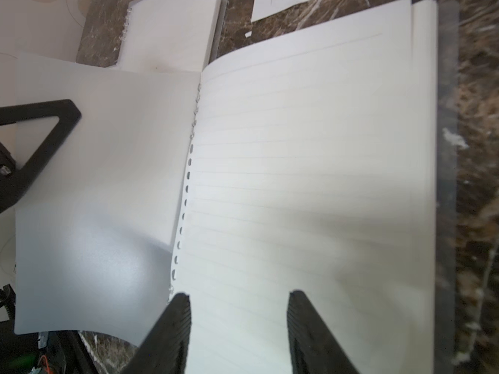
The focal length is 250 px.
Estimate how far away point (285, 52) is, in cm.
15.9
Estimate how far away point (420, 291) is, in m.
0.10
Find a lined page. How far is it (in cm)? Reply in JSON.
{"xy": [308, 209], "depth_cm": 13.1}
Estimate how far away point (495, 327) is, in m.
0.08
